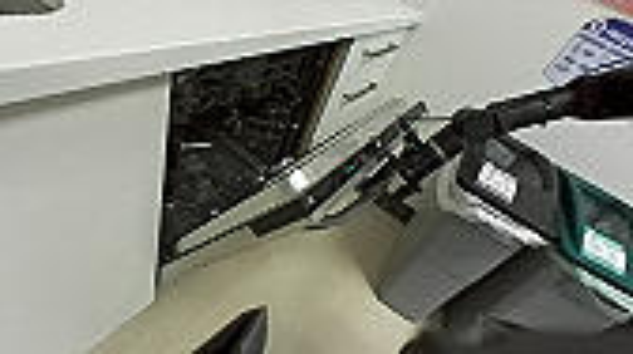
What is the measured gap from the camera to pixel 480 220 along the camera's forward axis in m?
0.887

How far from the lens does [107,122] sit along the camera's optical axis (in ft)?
1.639

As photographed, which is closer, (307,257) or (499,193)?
(499,193)

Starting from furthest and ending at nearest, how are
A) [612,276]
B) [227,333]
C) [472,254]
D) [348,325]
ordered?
[348,325] > [472,254] > [612,276] > [227,333]

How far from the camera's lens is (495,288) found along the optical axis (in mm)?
1059

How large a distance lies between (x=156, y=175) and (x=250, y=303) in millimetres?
674

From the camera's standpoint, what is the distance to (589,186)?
3.856ft

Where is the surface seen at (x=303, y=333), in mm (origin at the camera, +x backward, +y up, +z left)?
(-1156, -530, 44)

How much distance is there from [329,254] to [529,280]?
731mm

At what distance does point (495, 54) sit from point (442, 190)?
57.6 centimetres

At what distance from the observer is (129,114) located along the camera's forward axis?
1.708ft

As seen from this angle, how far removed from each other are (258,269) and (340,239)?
0.416m

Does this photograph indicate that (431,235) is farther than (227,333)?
Yes

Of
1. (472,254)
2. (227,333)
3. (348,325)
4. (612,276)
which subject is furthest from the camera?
(348,325)

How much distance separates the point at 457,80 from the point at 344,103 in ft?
1.542

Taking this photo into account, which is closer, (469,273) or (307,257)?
(469,273)

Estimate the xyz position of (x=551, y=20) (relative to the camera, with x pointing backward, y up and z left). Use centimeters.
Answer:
(-111.7, 51.3, -77.1)

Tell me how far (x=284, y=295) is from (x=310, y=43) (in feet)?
2.865

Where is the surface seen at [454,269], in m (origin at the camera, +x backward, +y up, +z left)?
(-1.063, -0.287, -0.428)

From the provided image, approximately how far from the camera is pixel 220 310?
1.120 m

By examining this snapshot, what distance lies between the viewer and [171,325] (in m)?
1.035

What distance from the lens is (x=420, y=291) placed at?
1183 mm

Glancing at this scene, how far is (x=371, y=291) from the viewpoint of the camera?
4.483 ft
